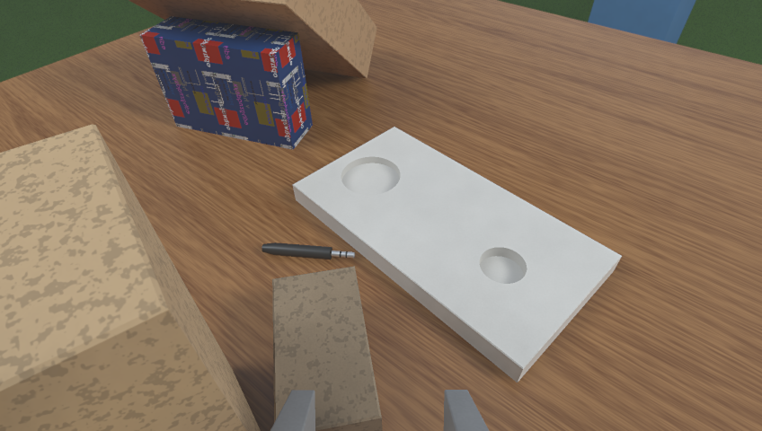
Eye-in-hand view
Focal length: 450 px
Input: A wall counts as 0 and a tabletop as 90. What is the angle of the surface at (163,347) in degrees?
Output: Around 0°
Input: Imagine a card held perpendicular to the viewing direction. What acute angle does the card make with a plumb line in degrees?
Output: Around 45°
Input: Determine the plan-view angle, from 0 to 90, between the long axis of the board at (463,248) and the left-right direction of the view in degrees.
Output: Around 47°
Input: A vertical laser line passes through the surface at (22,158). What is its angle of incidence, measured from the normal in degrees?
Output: Around 0°
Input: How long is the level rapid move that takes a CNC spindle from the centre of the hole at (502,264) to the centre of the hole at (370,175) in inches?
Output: Around 4in
